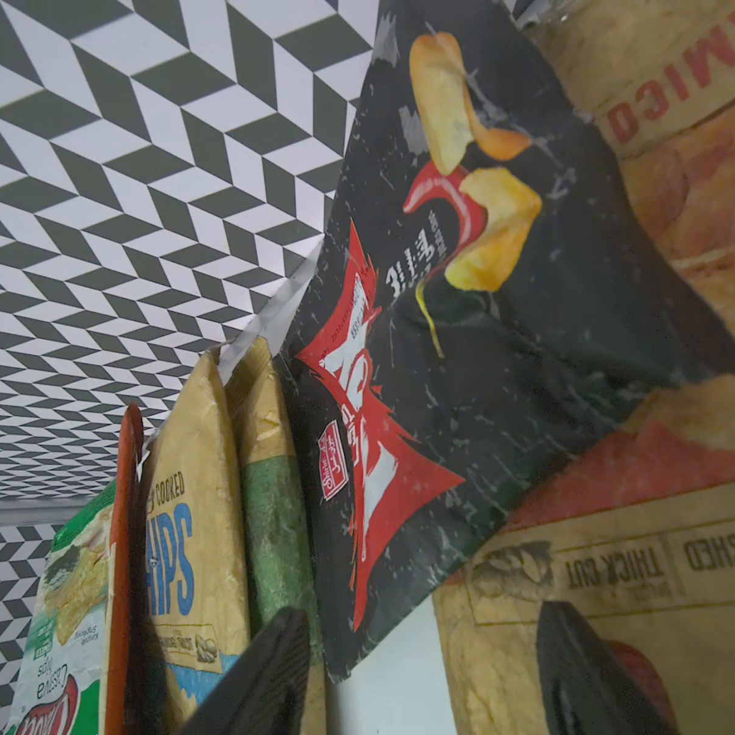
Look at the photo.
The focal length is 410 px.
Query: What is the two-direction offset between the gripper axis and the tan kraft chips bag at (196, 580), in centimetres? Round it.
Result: Left 10 centimetres and down 9 centimetres.
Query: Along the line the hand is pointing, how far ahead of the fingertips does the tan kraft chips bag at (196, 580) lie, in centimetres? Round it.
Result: 8 centimetres.
